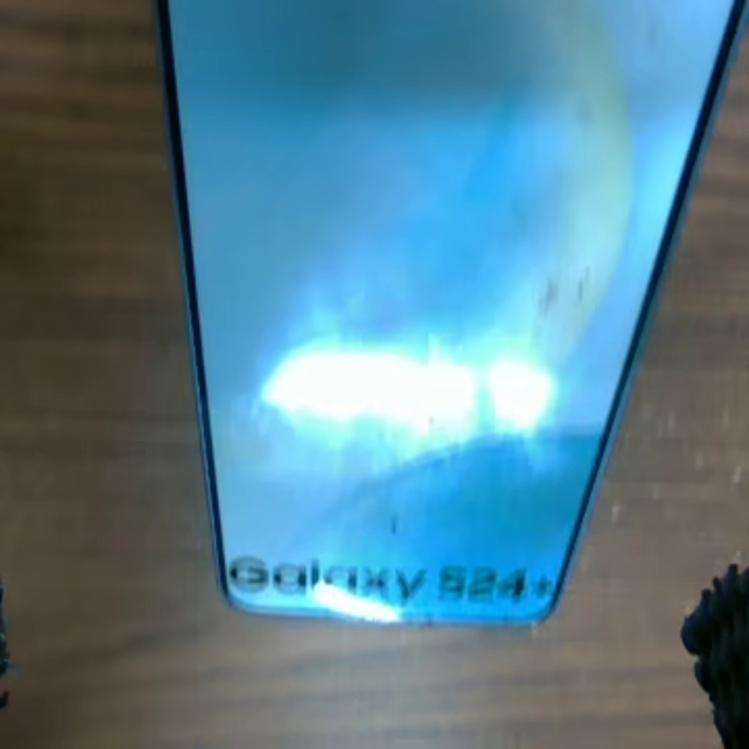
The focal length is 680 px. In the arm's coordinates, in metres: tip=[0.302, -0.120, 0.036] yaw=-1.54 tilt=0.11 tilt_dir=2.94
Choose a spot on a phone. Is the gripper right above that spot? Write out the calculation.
Phone: pixel (437, 148)
Going straight down, the gripper lands at: (331, 452)
Error right in the image: about 0.014 m
Error up in the image: about 0.056 m
Image right, in the arm's axes = (cos(yaw), sin(yaw)) = (cos(-1.54), sin(-1.54)) = (0.031, -1.000)
Image up, in the arm's axes = (-sin(yaw), cos(yaw)) = (1.000, 0.031)
Move = error right * image right + error up * image up = 0.014 * (0.031, -1.000) + 0.056 * (1.000, 0.031) = (0.056, -0.012) m
New position = tip + move = (0.302, -0.120) + (0.056, -0.012) = (0.358, -0.132) m
Distance to move = sqrt(0.056^2 + (-0.012)^2) = 0.057 m
Lined up (within 0.02 m)? 0.057 >= 0.02, so no
